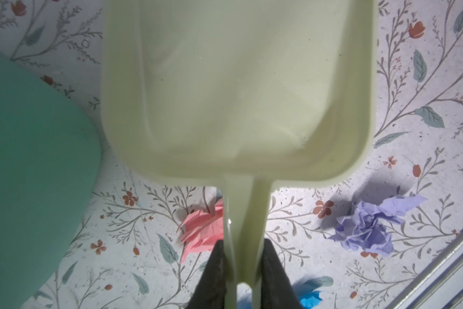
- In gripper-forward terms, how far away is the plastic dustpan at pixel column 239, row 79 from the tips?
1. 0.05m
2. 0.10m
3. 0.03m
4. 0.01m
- 1
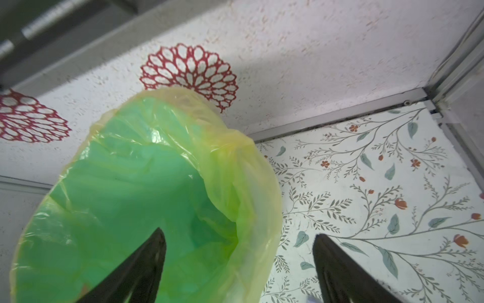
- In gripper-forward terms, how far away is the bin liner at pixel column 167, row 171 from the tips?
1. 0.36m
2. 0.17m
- 2
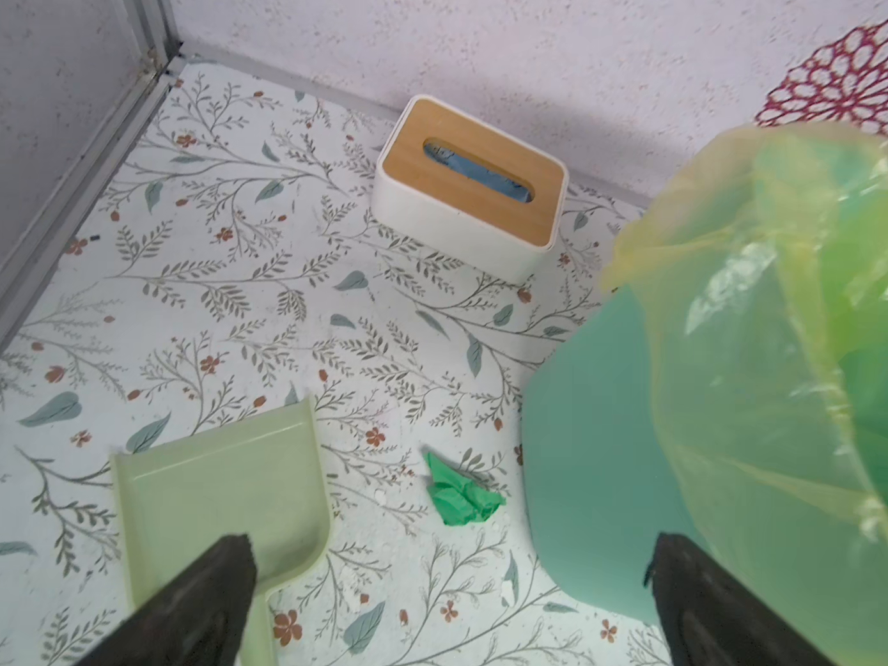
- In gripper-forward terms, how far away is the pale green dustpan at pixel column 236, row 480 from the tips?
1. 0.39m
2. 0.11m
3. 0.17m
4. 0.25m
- 3
